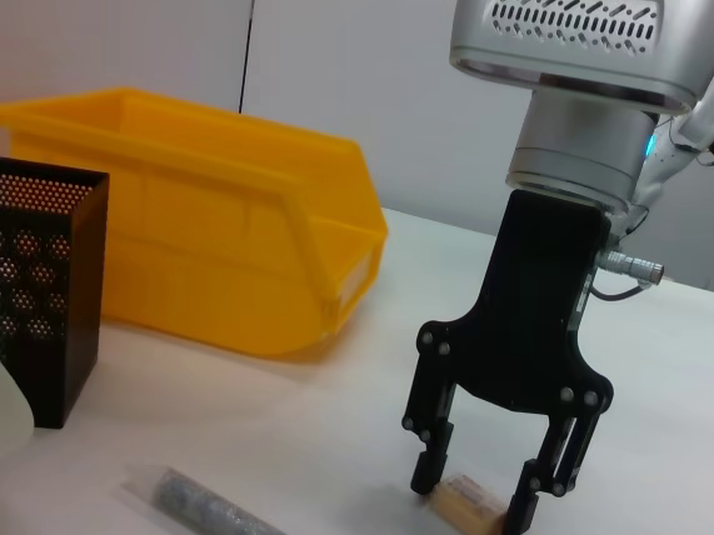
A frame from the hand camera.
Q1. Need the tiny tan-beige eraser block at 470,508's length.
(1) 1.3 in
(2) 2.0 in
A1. (1)

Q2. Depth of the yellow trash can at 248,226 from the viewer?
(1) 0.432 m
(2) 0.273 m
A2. (1)

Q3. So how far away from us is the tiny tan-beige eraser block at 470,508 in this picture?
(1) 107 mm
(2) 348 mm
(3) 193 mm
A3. (2)

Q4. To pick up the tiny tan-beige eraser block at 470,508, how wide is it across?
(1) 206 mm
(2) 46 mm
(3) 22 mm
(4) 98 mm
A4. (3)

